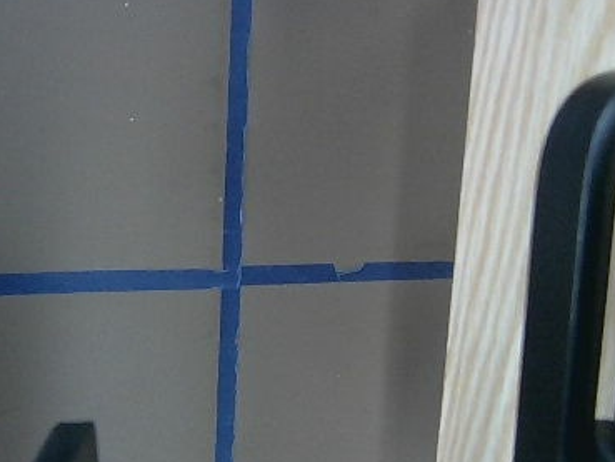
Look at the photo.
distance from camera to the spot at (207, 391): 38.7 cm.
nearer the camera, the spot at (410, 459) or the spot at (60, 336): The spot at (60, 336).
camera range to the spot at (125, 25): 34.2 cm.
